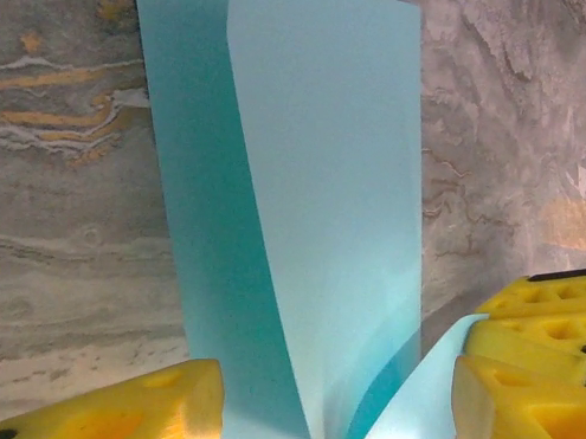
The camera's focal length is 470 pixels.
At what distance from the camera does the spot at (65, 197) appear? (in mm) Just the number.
85
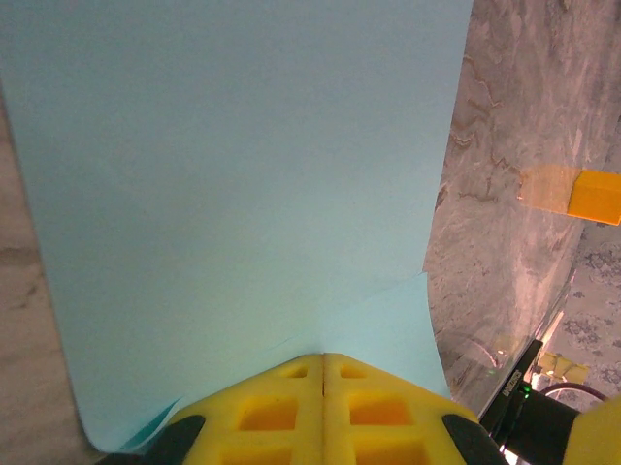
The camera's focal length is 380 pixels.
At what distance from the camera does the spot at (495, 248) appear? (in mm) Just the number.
190
